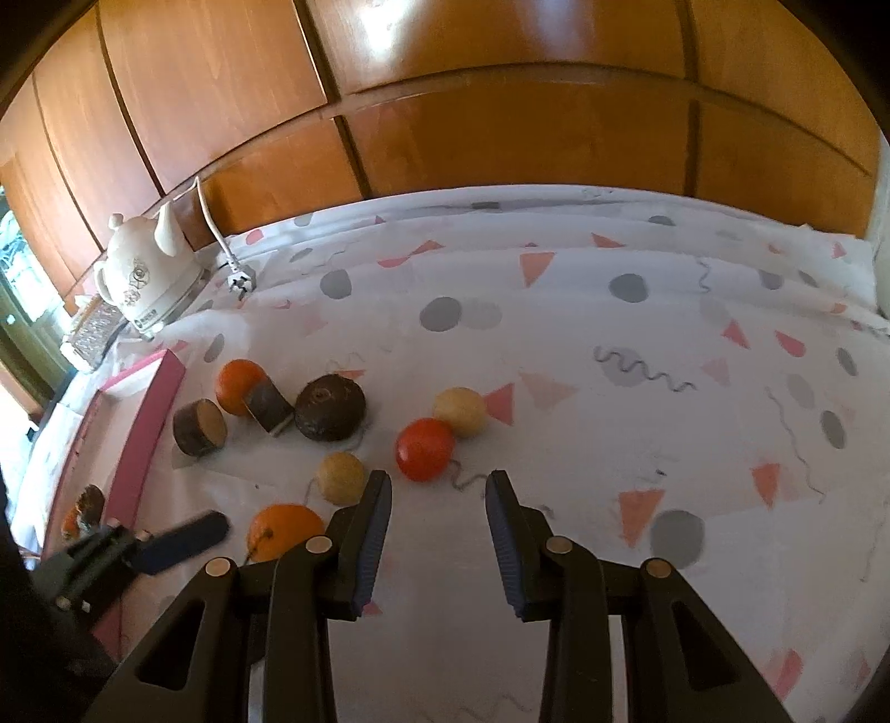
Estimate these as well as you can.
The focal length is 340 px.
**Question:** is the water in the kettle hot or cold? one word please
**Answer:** unknown

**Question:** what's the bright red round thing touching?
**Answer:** a pale tan round item

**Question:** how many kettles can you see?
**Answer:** just one

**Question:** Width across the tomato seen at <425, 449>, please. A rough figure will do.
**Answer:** 27 mm

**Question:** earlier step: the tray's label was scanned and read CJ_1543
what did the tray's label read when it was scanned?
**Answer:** CJ_1543

